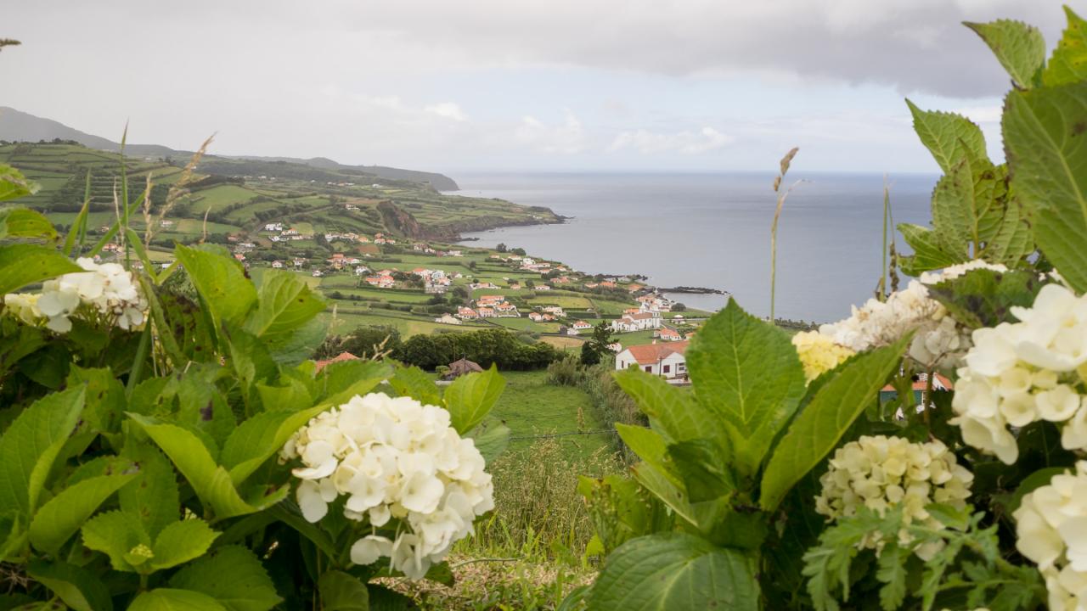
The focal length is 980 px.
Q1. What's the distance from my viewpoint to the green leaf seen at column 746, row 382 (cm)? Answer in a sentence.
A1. In camera coordinates, the green leaf seen at column 746, row 382 has a depth of 82.4 cm.

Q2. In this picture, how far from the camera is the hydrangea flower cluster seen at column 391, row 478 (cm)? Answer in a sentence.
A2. Relative to the camera, the hydrangea flower cluster seen at column 391, row 478 sits at a depth of 82.2 cm.

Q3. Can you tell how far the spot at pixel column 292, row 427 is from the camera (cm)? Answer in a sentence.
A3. From the lens, the spot at pixel column 292, row 427 is about 82.5 cm away.

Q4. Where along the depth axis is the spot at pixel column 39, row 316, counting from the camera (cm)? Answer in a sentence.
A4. The distance between the lens and the spot at pixel column 39, row 316 is 87.3 cm.

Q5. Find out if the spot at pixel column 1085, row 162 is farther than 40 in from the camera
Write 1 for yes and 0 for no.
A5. 0

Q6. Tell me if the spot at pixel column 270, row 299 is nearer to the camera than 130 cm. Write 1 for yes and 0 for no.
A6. 1

